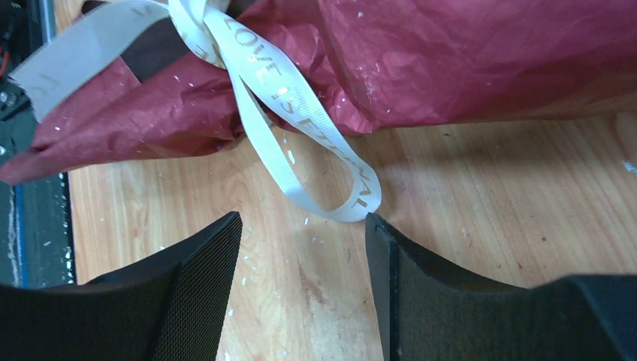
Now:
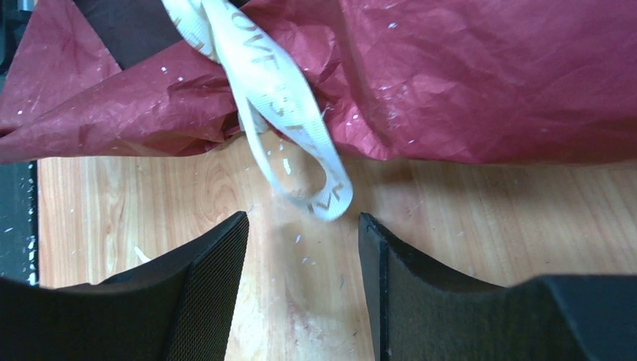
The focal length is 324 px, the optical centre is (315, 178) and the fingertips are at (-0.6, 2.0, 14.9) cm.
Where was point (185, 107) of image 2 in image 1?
[197, 108]
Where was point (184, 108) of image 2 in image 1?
[196, 110]
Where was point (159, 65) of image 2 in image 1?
[172, 75]
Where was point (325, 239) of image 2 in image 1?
[331, 219]
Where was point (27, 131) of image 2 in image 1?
[65, 143]
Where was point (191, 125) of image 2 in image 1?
[203, 125]
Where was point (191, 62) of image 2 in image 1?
[199, 69]
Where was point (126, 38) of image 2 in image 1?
[142, 55]
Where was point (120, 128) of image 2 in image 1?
[143, 133]
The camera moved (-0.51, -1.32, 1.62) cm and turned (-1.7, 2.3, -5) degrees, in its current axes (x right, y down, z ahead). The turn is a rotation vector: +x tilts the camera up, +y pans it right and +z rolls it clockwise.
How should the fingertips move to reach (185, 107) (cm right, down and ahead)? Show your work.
In image 1: (197, 108)
Lens distortion: small
With the camera's turn undone = (197, 108) rotated by (1.7, -2.3, 5) degrees = (188, 86)
Disparity in y = 86 - 107 = -21 px
Pixels from centre = 86 - 178 = -92 px
Depth = (focal length * move down - pixels from centre * move ahead) / disparity = (324 * (-1.32) - (-92) * 1.62) / (-21) = (-427.68 - (-149.04)) / (-21) = -278.64 / (-21) = 13.3 cm
Right of the camera = (x - centre x) * depth / focal length = (185 - 315) * 13.3 / 324 = -5.3 cm
Down from the camera = (y - centre y) * depth / focal length = (107 - 178) * 13.3 / 324 = -2.9 cm
From the fingertips = (right, down, depth) - fingertips = (-5.3, -2.9, 13.3) - (-0.6, 2.0, 14.9) = (-4.7, -4.9, -1.6) cm
Would the fingertips close on that exact spot? no
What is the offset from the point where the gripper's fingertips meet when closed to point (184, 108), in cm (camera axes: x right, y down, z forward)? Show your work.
In image 1: (196, 110)
Lens distortion: small
With the camera's turn undone = (196, 110) rotated by (1.7, -2.3, 5) degrees = (187, 88)
Disparity in y = 88 - 108 = -20 px
Pixels from centre = 88 - 178 = -90 px
Depth = (focal length * move down - pixels from centre * move ahead) / disparity = (324 * (-1.32) - (-90) * 1.62) / (-20) = (-427.68 - (-145.8)) / (-20) = -281.88 / (-20) = 14.1 cm
Right of the camera = (x - centre x) * depth / focal length = (184 - 315) * 14.1 / 324 = -5.7 cm
Down from the camera = (y - centre y) * depth / focal length = (108 - 178) * 14.1 / 324 = -3.0 cm
From the fingertips = (right, down, depth) - fingertips = (-5.7, -3.0, 14.1) - (-0.6, 2.0, 14.9) = (-5.1, -5.0, -0.8) cm
Would the fingertips close on that exact spot? no
